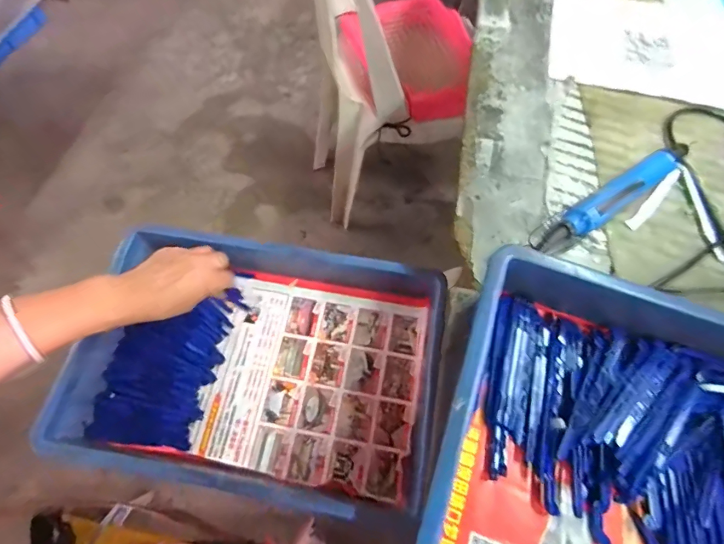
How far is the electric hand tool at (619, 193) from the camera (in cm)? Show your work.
Opposite edges: (536, 250), (688, 148)
Physical size across the view ≈ 20.6 cm
Size in the image = √((688 − 536)² + (250 − 148)²) = 183 px
Focal length ≈ 410 px
Distance = focal length × physical size ÷ size in the image = 410 × 20.6 ÷ 183 = 46.2 cm
